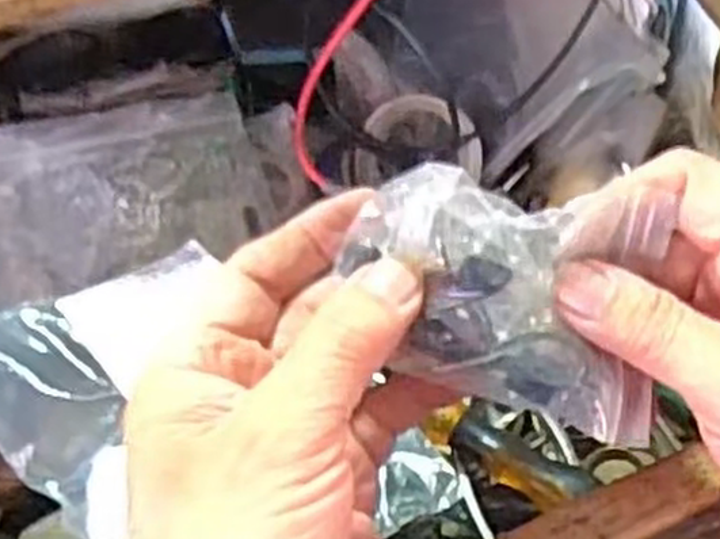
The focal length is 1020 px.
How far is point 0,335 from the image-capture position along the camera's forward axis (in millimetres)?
377

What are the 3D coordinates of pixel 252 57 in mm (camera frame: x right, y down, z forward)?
(-50, -100, 485)

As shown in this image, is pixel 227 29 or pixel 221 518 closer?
pixel 221 518

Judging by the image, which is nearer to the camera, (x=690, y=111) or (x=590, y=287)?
(x=590, y=287)

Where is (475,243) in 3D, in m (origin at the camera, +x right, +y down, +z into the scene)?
(0.032, -0.007, 0.282)

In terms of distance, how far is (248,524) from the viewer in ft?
0.813

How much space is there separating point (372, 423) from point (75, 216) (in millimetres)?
165

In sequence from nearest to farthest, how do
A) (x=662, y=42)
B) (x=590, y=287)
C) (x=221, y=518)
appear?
(x=221, y=518), (x=590, y=287), (x=662, y=42)

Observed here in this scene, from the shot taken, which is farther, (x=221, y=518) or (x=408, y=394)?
(x=408, y=394)

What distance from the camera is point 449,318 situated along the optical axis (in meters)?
0.287

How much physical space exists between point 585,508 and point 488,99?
8.64 inches

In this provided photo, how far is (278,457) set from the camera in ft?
0.832

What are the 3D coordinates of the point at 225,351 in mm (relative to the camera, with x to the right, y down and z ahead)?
(-36, 22, 289)

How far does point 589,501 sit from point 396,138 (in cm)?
22.9

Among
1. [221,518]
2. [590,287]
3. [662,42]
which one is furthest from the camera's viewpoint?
[662,42]

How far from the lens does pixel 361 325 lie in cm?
26.8

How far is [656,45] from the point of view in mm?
457

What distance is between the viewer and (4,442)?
36.1 centimetres

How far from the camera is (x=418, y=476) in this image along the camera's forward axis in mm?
379

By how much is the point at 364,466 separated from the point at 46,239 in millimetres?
174

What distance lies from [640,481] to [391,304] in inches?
4.19

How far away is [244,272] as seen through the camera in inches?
12.00

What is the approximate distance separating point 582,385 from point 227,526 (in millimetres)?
109
